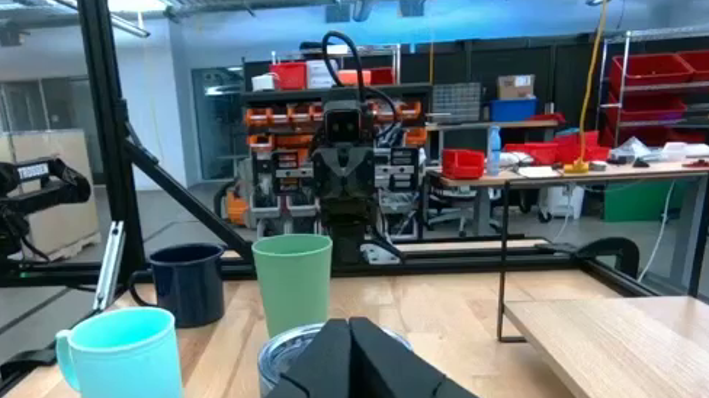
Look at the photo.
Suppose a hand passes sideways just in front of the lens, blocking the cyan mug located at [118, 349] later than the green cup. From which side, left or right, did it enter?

right

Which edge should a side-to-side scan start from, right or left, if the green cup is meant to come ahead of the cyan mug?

right

